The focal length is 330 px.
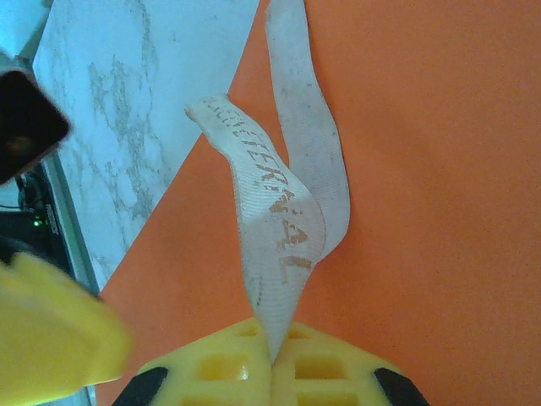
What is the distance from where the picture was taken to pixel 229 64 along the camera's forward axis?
212 millimetres

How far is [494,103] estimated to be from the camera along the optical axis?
4.77 inches

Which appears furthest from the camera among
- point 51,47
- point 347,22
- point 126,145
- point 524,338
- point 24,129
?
point 51,47

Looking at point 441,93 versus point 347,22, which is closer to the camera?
point 441,93

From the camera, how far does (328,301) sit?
6.28 inches

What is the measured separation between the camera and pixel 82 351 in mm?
94

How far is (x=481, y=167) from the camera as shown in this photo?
123 mm

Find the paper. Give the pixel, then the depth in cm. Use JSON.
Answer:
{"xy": [423, 169], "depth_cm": 13.4}

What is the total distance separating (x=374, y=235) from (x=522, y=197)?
0.055 m

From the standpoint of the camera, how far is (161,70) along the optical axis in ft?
0.850

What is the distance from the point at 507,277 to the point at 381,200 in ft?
0.174

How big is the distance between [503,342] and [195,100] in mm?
214

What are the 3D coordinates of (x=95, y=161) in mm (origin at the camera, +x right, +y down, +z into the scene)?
(-172, -44, 325)

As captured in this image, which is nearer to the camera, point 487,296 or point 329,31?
point 487,296

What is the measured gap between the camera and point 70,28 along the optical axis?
380mm

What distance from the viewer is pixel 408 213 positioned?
0.138m

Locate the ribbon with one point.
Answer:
(283, 220)

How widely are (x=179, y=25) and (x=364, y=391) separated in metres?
0.266

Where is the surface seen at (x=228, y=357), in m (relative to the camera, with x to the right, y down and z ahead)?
(-0.009, 0.033, 0.071)
